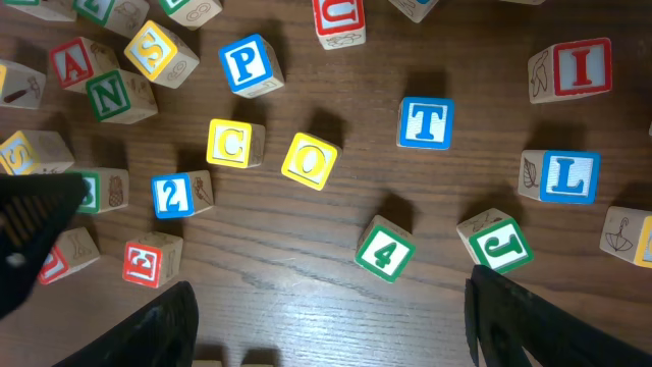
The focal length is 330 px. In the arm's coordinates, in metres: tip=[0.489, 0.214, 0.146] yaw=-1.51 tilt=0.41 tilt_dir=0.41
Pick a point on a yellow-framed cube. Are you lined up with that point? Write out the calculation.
Yellow-framed cube: pixel (313, 154)
Going straight down, the gripper lands at: (354, 220)
Gap right in the picture ~ -0.024 m
Gap up in the picture ~ 0.047 m
Picture right, in the arm's axes = (cos(yaw), sin(yaw)) = (cos(-1.51), sin(-1.51)) = (0.061, -0.998)
Picture up, in the arm's axes = (-sin(yaw), cos(yaw)) = (0.998, 0.061)
Move = gap right * picture right + gap up * picture up = -0.024 * (0.061, -0.998) + 0.047 * (0.998, 0.061) = (0.045, 0.027) m
New position = tip + move = (0.489, 0.214) + (0.045, 0.027) = (0.534, 0.241) m
Length of the move = sqrt(0.045**2 + 0.027**2) = 0.052 m
Lined up (within 0.02 m)? 0.052 >= 0.02, so no
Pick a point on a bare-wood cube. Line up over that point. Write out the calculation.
Bare-wood cube: pixel (626, 239)
Going straight down, the gripper lands at: (354, 220)
Gap right in the picture ~ 0.166 m
Gap up in the picture ~ -0.004 m
Picture right, in the arm's axes = (cos(yaw), sin(yaw)) = (cos(-1.51), sin(-1.51)) = (0.061, -0.998)
Picture up, in the arm's axes = (-sin(yaw), cos(yaw)) = (0.998, 0.061)
Move = gap right * picture right + gap up * picture up = 0.166 * (0.061, -0.998) + (-0.004) * (0.998, 0.061) = (0.006, -0.166) m
New position = tip + move = (0.489, 0.214) + (0.006, -0.166) = (0.495, 0.048) m
Length of the move = sqrt(0.006**2 + (-0.166)**2) = 0.166 m
Lined up before moving (within 0.02 m)? 0.166 >= 0.02, so no
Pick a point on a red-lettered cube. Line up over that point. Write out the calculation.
Red-lettered cube: pixel (153, 253)
Going straight down, the gripper lands at: (354, 220)
Gap right in the picture ~ -0.143 m
Gap up in the picture ~ -0.024 m
Picture right, in the arm's axes = (cos(yaw), sin(yaw)) = (cos(-1.51), sin(-1.51)) = (0.061, -0.998)
Picture up, in the arm's axes = (-sin(yaw), cos(yaw)) = (0.998, 0.061)
Move = gap right * picture right + gap up * picture up = -0.143 * (0.061, -0.998) + (-0.024) * (0.998, 0.061) = (-0.033, 0.141) m
New position = tip + move = (0.489, 0.214) + (-0.033, 0.141) = (0.456, 0.355) m
Length of the move = sqrt((-0.033)**2 + 0.141**2) = 0.145 m
Lined up before moving (within 0.02 m)? 0.145 >= 0.02, so no
